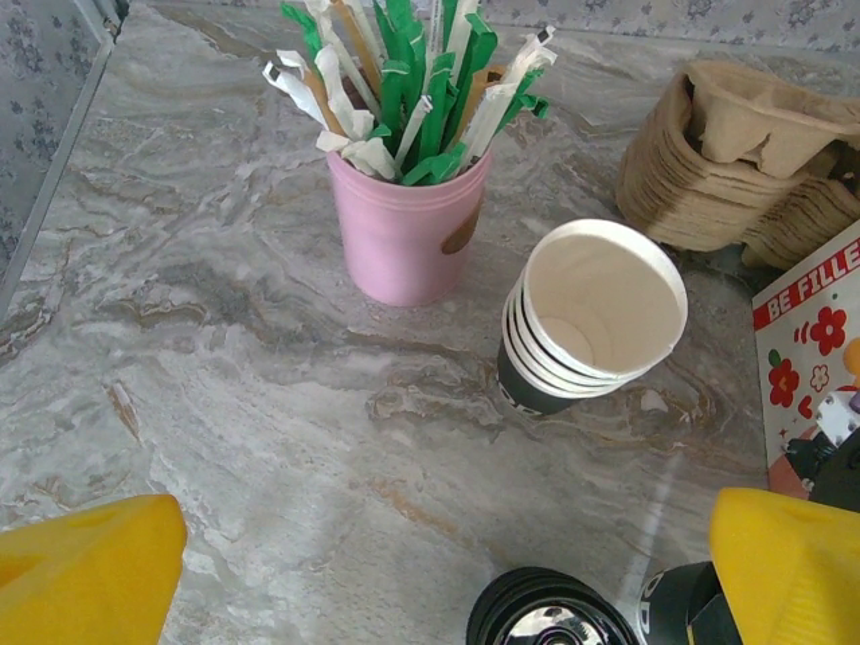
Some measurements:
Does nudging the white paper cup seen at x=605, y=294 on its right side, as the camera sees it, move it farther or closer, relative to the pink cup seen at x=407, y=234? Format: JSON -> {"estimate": "closer"}
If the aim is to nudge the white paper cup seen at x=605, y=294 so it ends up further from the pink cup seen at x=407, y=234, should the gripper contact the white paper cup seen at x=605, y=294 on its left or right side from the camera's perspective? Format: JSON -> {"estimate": "left"}
